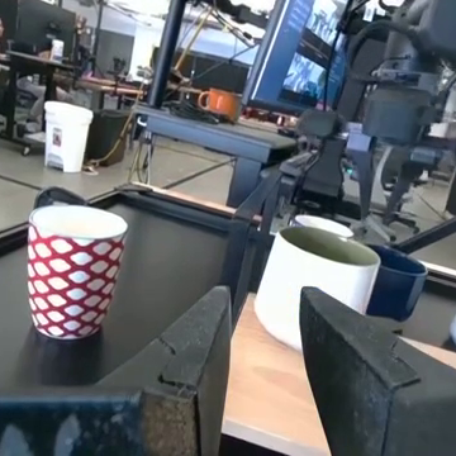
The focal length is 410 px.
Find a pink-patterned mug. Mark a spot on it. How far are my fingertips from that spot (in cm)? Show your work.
Where the fingertips would meet: at (266, 303), depth: about 11.0 cm
Pink-patterned mug: at (75, 269), depth: about 35.2 cm
Ahead = object depth - fingertip depth = 35.2 - 11.0 = 24.2 cm
Right of the fingertips: about -14.2 cm
Down from the fingertips: about 1.3 cm
Total distance = sqrt(ahead^2 + right^2 + down^2) = sqrt(24.2^2 + (-14.2)^2 + 1.3^2) = 28.1 cm
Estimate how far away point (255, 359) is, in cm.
33.5
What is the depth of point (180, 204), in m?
0.833
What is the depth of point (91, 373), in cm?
34.9
